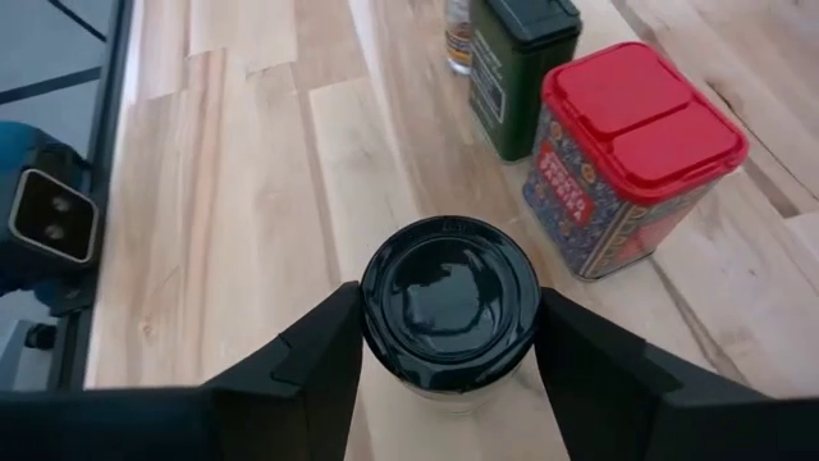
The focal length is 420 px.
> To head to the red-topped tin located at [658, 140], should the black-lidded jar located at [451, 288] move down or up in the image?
up
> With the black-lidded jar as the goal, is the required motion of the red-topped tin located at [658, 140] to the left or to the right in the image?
left
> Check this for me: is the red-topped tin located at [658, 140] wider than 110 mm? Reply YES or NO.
NO
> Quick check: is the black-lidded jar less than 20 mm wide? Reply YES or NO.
NO
